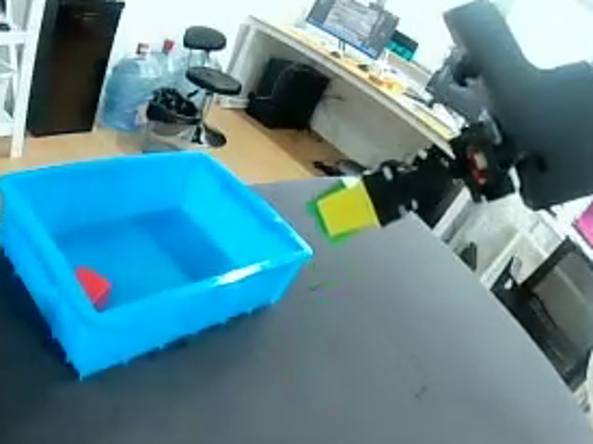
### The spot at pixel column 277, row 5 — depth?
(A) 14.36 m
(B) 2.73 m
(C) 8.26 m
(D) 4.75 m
(B)

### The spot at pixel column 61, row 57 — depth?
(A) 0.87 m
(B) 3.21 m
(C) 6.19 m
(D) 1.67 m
(D)

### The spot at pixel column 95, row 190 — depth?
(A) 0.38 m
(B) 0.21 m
(A)

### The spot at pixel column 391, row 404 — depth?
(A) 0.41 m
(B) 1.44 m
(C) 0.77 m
(A)

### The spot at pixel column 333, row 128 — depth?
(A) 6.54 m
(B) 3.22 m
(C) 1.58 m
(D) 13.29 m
(B)

